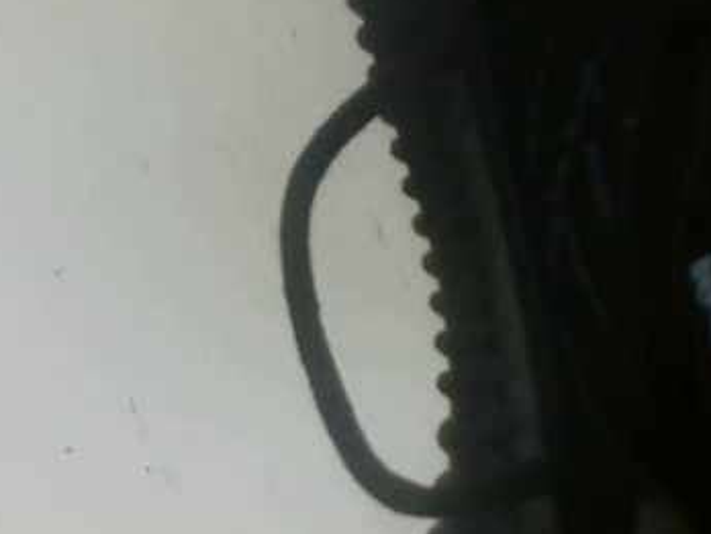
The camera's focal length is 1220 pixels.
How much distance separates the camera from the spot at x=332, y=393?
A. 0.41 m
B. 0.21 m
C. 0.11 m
A
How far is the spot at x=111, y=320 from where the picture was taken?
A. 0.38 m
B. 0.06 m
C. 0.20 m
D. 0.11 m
A
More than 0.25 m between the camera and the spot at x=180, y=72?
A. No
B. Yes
B
